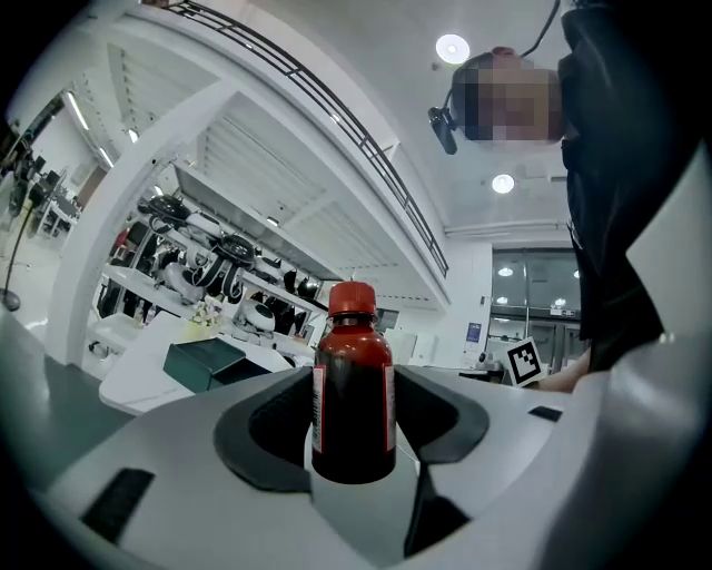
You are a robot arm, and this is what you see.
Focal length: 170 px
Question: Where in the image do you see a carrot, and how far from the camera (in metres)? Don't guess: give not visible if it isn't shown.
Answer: not visible

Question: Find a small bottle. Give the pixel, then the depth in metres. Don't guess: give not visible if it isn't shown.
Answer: (354,372), 0.10 metres

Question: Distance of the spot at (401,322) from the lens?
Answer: about 4.59 metres

